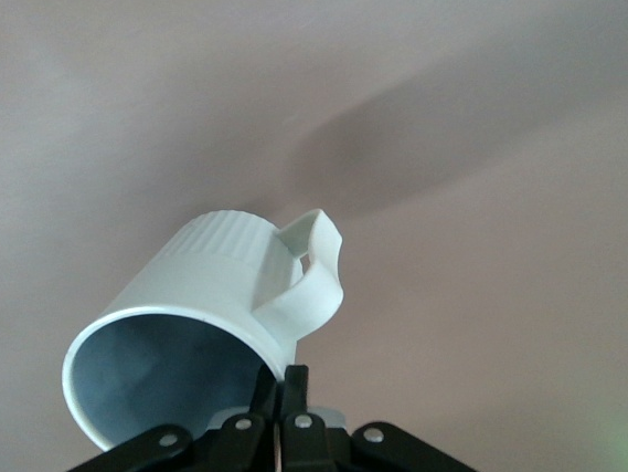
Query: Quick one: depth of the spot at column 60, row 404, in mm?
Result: About 448 mm.
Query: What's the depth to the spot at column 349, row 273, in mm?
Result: About 363 mm.
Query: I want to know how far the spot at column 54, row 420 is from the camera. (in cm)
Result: About 46.1 cm.
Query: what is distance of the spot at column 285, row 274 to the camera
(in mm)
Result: About 196 mm.
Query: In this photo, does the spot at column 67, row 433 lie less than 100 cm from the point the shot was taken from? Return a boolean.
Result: True
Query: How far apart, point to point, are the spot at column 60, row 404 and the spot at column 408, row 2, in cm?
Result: About 49.6 cm.
